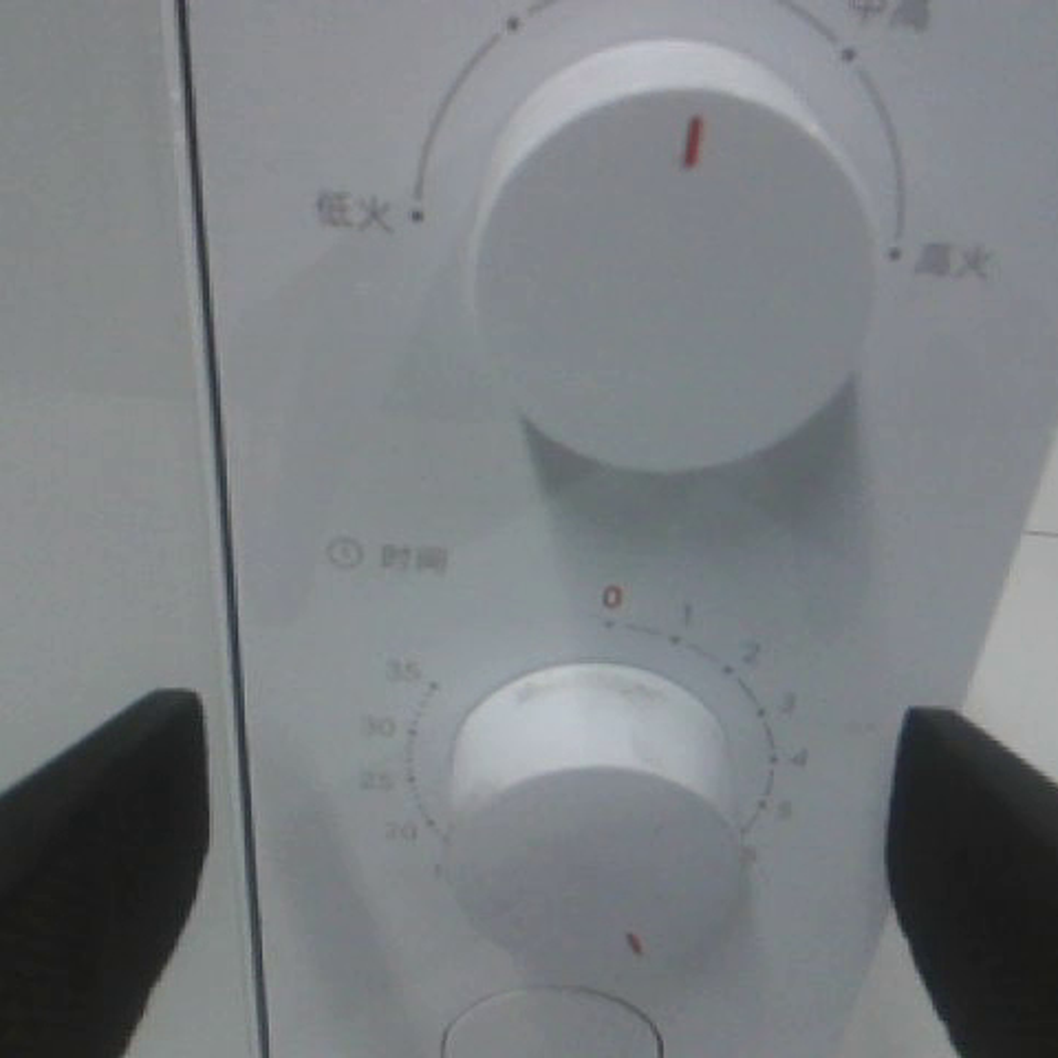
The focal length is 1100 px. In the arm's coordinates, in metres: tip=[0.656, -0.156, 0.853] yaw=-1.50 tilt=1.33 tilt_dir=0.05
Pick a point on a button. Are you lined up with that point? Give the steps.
Button: at (534, 1023)
Going straight down, the gripper lands at: (556, 827)
Offset right in the image ≈ 0.003 m
Offset up in the image ≈ 0.013 m, ignoring height (the point only appears below the landing spot because of the viewpoint)
Image right, in the arm's axes = (cos(yaw), sin(yaw)) = (cos(-1.50), sin(-1.50)) = (0.071, -0.997)
Image up, in the arm's axes = (-sin(yaw), cos(yaw)) = (0.997, 0.071)
Move = offset right × image right + offset up × image up = 0.003 × (0.071, -0.997) + 0.013 × (0.997, 0.071) = (0.013, -0.002) m
New position = tip + move = (0.656, -0.156) + (0.013, -0.002) = (0.669, -0.158) m
Length of the move = √(0.013² + (-0.002)²) = 0.013 m
Lined up (within 0.02 m)? 0.013 < 0.02, so yes
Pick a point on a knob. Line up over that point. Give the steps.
Knob: at (673, 243)
Going straight down, the gripper lands at: (556, 827)
Offset right in the image ≈ 0.003 m
Offset up in the image ≈ 0.010 m
Image right, in the arm's axes = (cos(yaw), sin(yaw)) = (cos(-1.50), sin(-1.50)) = (0.071, -0.997)
Image up, in the arm's axes = (-sin(yaw), cos(yaw)) = (0.997, 0.071)
Move = offset right × image right + offset up × image up = 0.003 × (0.071, -0.997) + 0.010 × (0.997, 0.071) = (0.010, -0.002) m
New position = tip + move = (0.656, -0.156) + (0.010, -0.002) = (0.666, -0.158) m
Length of the move = √(0.010² + (-0.002)²) = 0.010 m
Lined up before the move (within 0.02 m)? 0.010 < 0.02, so yes
